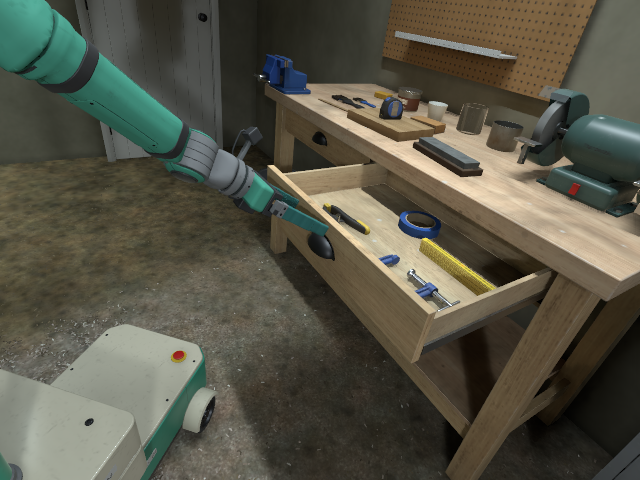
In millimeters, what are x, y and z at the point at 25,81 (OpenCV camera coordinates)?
(-1952, -1050, 2482)

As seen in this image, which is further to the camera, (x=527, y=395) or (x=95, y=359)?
(x=95, y=359)

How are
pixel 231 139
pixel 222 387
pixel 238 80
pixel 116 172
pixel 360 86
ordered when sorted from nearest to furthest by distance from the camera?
pixel 222 387 < pixel 360 86 < pixel 116 172 < pixel 238 80 < pixel 231 139

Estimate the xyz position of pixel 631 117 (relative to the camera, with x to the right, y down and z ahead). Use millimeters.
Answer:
(892, -351, 1072)

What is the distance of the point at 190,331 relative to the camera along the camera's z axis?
5.139 ft

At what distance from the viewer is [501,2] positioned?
1.299m

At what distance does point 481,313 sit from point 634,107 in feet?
2.806

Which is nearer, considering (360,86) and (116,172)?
(360,86)

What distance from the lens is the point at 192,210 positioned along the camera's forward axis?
7.875 ft

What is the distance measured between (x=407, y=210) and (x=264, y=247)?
1181 millimetres

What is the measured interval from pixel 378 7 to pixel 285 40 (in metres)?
1.038

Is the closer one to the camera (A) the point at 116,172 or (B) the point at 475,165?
(B) the point at 475,165

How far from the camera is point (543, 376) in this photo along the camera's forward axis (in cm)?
87.5

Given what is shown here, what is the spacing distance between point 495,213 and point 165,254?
1685mm

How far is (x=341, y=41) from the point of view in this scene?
7.008ft

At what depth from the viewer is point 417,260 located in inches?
35.43

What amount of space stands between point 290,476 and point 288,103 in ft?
4.355

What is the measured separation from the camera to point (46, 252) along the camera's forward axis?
1894mm

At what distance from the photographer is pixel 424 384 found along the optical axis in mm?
1233

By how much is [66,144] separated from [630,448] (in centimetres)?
343.4

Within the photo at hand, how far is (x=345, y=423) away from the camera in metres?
1.299

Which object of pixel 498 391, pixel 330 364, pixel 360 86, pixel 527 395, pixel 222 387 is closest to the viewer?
pixel 527 395

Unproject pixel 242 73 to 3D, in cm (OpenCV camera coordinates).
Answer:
(-65.4, -140.5, 316.0)
